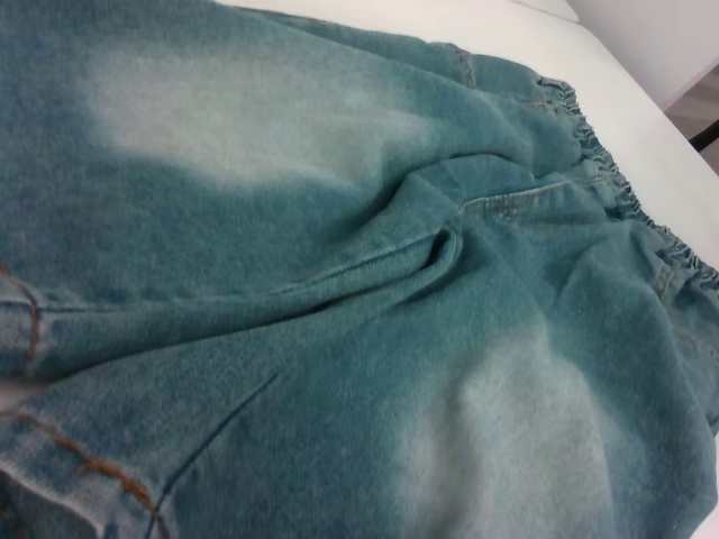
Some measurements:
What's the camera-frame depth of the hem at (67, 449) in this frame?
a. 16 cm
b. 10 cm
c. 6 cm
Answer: a.
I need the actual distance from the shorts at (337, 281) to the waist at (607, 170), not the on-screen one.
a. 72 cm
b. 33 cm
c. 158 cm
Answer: b.
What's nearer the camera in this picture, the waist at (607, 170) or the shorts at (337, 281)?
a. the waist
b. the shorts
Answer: b.
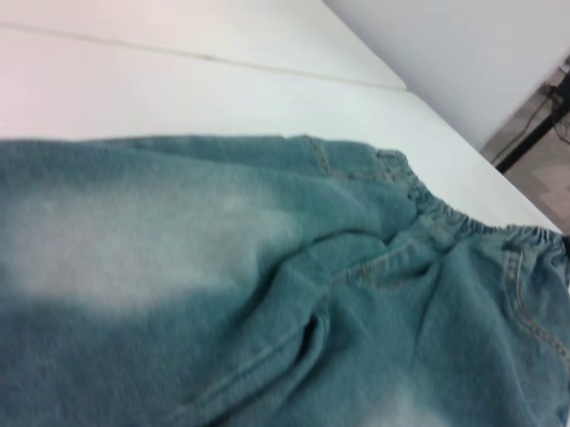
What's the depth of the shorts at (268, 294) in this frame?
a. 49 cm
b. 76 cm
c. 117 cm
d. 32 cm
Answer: d.
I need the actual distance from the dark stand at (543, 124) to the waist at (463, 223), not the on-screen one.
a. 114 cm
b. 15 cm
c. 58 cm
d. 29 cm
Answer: a.
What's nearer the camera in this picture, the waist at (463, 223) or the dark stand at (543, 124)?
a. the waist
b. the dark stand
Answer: a.
